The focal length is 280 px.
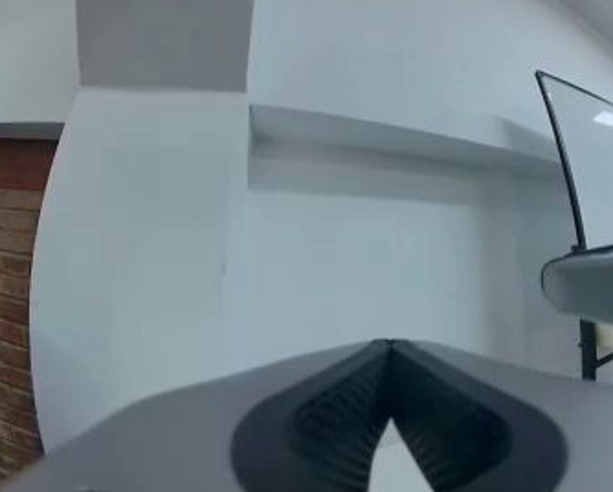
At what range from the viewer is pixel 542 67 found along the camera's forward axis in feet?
2.595

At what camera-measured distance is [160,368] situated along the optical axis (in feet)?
1.565

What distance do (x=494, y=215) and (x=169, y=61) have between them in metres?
1.024

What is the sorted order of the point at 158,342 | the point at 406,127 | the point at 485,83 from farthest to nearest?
the point at 485,83 → the point at 406,127 → the point at 158,342

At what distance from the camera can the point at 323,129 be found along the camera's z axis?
672 millimetres

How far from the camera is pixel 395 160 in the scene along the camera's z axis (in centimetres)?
77.6

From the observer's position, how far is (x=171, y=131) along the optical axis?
0.533m

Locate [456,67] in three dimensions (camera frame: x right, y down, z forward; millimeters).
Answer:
(459, -591, 693)

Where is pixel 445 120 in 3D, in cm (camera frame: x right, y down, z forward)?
(37.1, -35.1, 64.6)

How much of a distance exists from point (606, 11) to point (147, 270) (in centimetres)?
325.7

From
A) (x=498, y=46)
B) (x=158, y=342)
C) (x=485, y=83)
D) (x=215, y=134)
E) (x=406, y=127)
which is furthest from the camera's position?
(x=498, y=46)

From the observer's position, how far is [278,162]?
738mm

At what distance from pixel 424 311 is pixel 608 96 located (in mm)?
1892

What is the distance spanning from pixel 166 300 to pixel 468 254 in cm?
79.4

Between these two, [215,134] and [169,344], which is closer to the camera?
[169,344]

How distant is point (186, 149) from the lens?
53.1 cm

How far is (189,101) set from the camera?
54.5 centimetres

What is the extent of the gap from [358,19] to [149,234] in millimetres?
800

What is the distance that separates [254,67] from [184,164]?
0.860ft

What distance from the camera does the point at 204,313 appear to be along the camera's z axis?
496mm

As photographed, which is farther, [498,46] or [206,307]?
[498,46]

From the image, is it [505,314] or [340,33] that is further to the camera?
[505,314]

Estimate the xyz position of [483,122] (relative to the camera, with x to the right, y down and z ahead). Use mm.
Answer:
(523, -378, 665)
